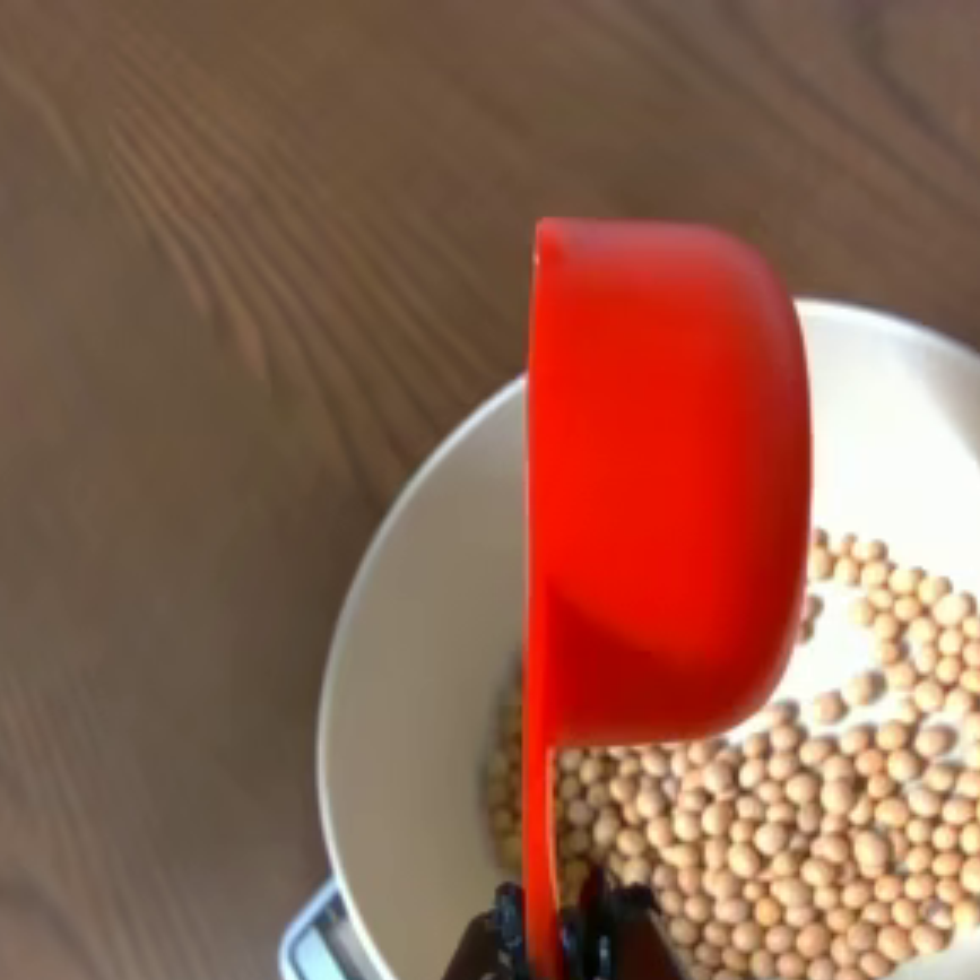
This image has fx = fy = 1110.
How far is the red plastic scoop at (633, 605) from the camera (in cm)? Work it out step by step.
Physical size ≈ 2.5 cm
Opposite edges: (532, 604), (799, 607)
Apparent size = √((799 - 532)² + (607 - 604)²) = 267 px
Depth = focal length · physical size / apparent size = 1110 · 2.5 / 267 = 10.4 cm
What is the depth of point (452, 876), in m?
0.256
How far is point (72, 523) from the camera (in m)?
0.474
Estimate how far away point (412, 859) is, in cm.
25.1
